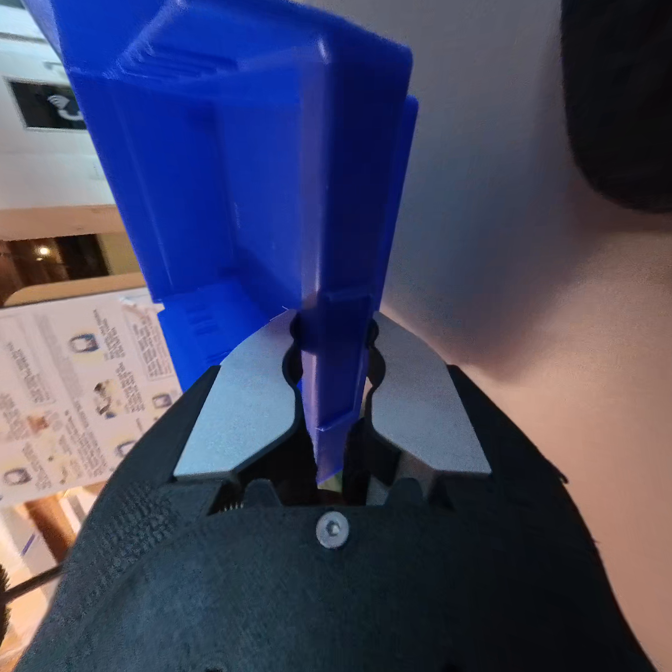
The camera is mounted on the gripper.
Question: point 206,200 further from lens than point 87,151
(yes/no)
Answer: no

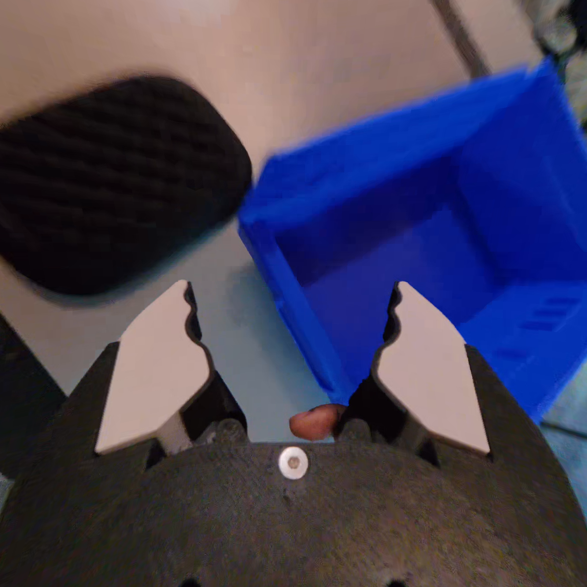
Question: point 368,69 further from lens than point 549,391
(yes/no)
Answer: yes

